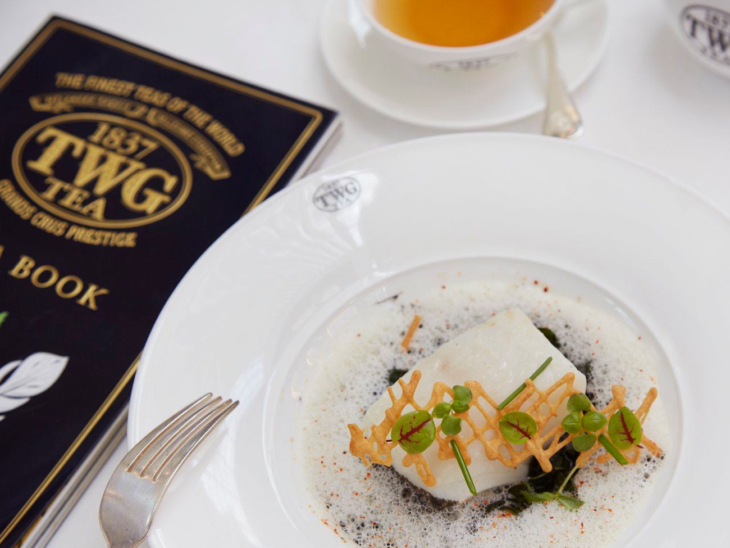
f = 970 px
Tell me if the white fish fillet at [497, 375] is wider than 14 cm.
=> no
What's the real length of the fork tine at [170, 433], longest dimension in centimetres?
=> ~4.7 cm
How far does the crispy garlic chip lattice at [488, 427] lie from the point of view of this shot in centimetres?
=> ~40.5 cm
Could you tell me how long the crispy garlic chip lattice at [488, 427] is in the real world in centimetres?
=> ~12.1 cm
